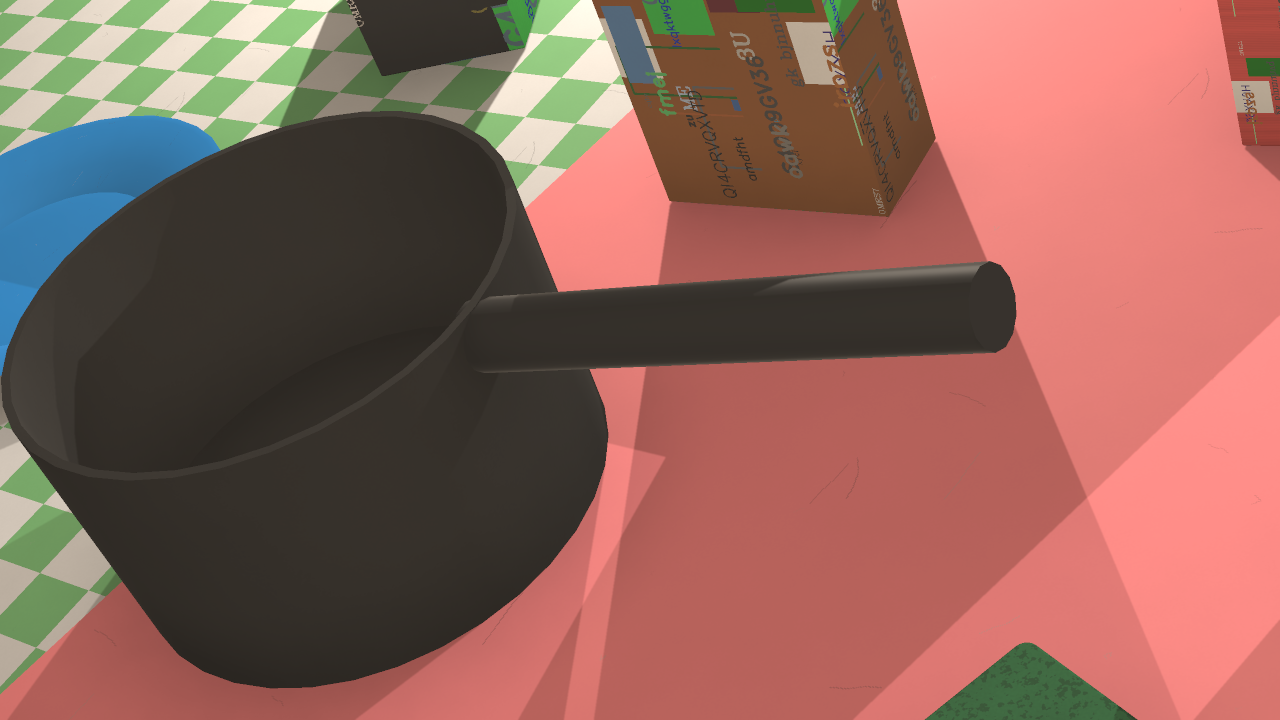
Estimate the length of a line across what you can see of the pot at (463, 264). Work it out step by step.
Actual size ≈ 14.9 cm
Opposite edges: (382, 111), (590, 503)
Size in the image = √((590 − 382)² + (503 − 111)²) = 444 px
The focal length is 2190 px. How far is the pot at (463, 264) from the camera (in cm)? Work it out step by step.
Depth = focal length × actual size / size in the image = 2190 × 14.9 / 444 = 73.5 cm
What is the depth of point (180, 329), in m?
0.756
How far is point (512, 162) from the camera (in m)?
0.857
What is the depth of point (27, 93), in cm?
103.4
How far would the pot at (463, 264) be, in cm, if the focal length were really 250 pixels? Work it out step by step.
Depth = focal length × actual size / size in the image = 250 × 14.9 / 444 = 8.4 cm
